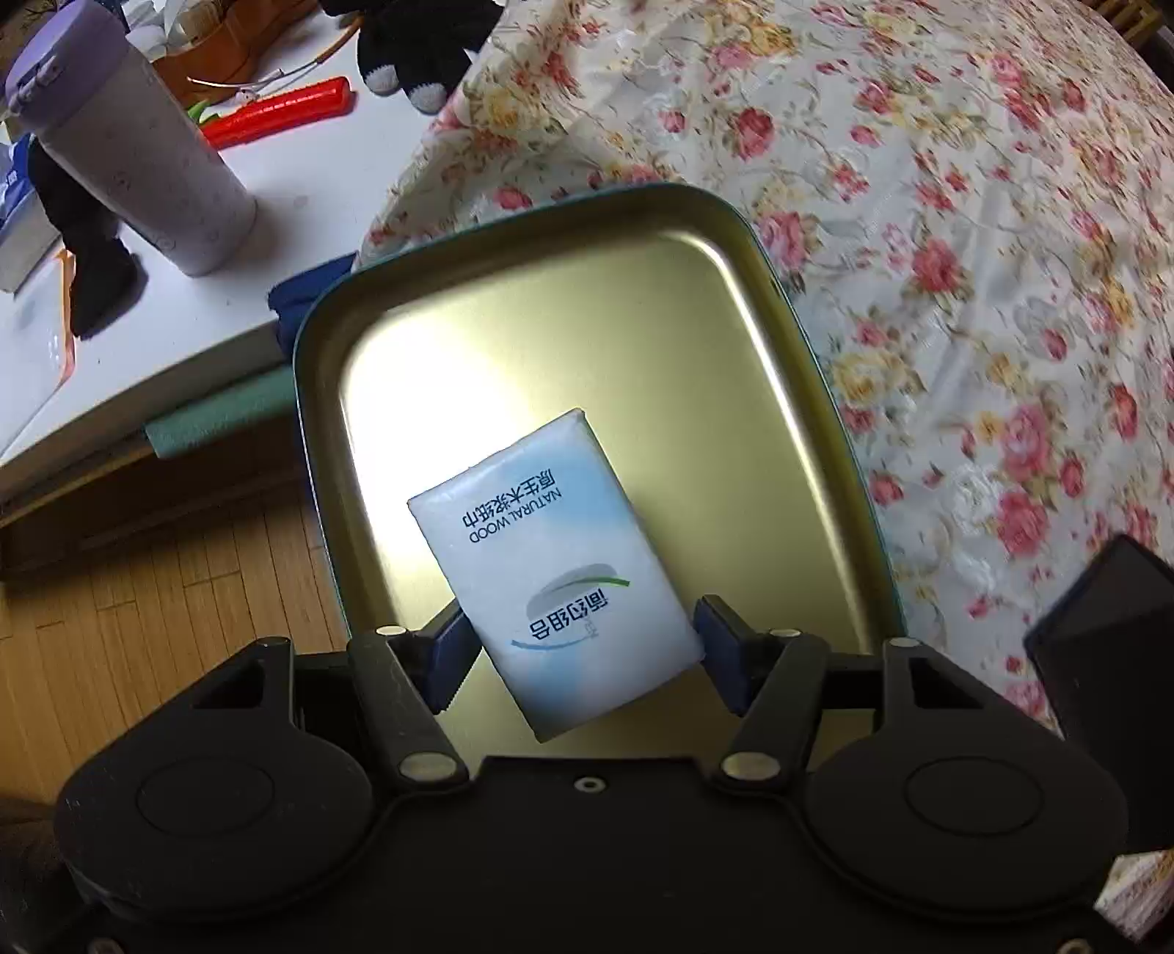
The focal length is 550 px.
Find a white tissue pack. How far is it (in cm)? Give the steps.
Position in the image: (555, 565)
Endpoints: (493, 455), (622, 704)
Size in pixels = sqrt((622 - 493)**2 + (704 - 455)**2) = 280 px
Real size ~ 6.7 cm
Depth = focal length * real size / size in pixels = 550 * 6.7 / 280 = 13.2 cm
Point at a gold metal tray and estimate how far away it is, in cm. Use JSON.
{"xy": [718, 351], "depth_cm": 22.7}
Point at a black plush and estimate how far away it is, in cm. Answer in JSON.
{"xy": [410, 43], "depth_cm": 24.8}
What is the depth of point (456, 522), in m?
0.124
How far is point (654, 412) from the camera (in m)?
0.224
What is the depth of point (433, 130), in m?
0.185
